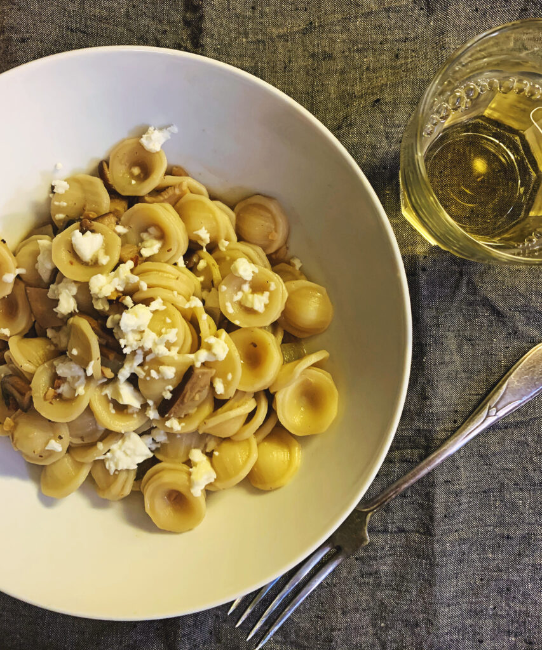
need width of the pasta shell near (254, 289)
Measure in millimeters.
about 24 mm
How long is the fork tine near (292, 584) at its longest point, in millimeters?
about 52 mm
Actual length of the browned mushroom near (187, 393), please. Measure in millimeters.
about 23 mm
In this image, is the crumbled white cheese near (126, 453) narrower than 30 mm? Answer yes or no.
yes
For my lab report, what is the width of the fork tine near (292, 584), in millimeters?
about 3 mm
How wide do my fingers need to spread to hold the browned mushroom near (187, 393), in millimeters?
about 10 mm
